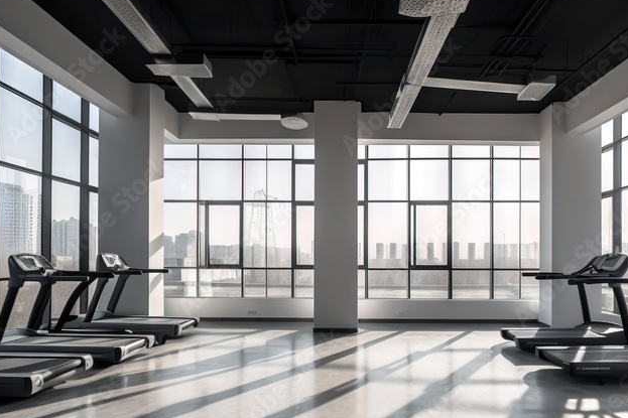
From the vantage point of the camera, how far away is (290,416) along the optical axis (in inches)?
152

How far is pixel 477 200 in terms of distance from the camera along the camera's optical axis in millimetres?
10341

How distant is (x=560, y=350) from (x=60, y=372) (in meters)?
5.50

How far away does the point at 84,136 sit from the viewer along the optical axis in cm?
885

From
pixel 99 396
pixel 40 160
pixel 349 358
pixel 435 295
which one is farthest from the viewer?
pixel 435 295

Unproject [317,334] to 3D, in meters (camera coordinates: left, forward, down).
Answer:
(-0.06, 8.15, 2.15)

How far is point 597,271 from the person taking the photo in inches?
265

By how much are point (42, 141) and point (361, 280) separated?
6.21 meters

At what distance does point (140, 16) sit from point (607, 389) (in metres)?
5.97

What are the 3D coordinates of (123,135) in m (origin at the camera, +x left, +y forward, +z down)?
(3.23, 8.64, -1.22)

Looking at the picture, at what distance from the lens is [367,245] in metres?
10.4

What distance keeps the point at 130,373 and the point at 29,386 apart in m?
1.29

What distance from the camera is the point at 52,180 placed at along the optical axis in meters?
7.89

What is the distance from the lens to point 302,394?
178 inches

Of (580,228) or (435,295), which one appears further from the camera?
(435,295)

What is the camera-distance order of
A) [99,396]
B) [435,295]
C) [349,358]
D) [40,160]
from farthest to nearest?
[435,295] > [40,160] > [349,358] > [99,396]

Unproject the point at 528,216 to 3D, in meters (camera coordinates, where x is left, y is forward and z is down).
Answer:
(-4.55, 10.24, 0.17)

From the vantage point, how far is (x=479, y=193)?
34.0 ft

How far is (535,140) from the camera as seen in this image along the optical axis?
952 centimetres

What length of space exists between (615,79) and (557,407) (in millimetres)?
5448

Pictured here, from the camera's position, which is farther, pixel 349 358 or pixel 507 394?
pixel 349 358

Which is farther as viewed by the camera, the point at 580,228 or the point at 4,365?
the point at 580,228

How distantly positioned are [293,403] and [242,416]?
54 cm
